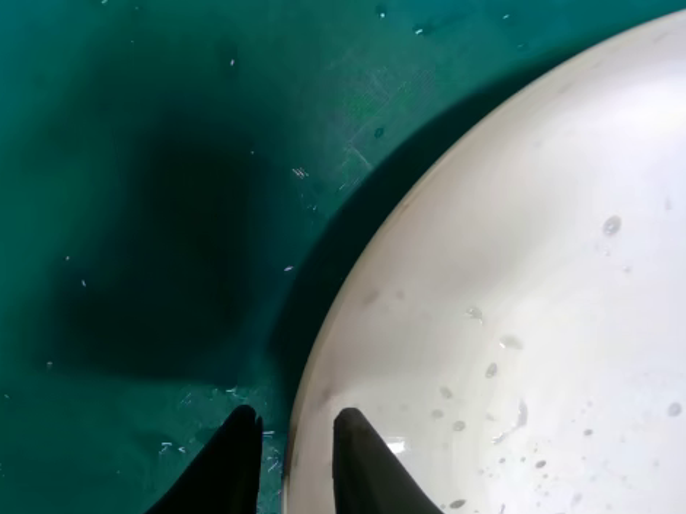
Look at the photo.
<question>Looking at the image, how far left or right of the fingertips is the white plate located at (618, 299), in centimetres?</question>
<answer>Close to 7.7 centimetres to the right.</answer>
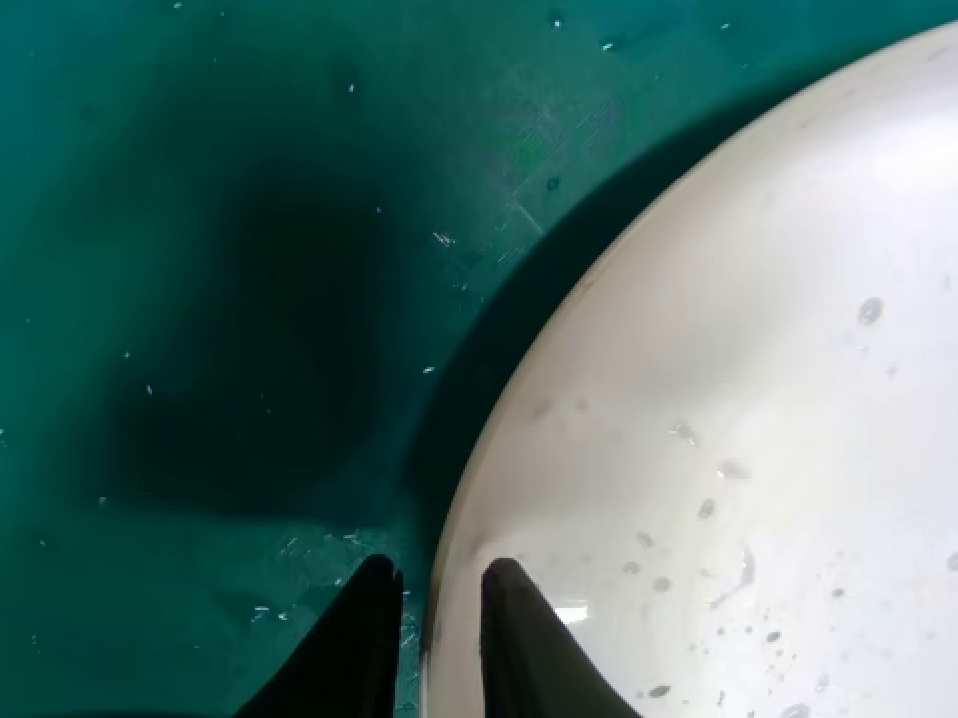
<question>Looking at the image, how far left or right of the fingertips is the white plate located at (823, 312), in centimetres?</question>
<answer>Close to 6.4 centimetres to the right.</answer>
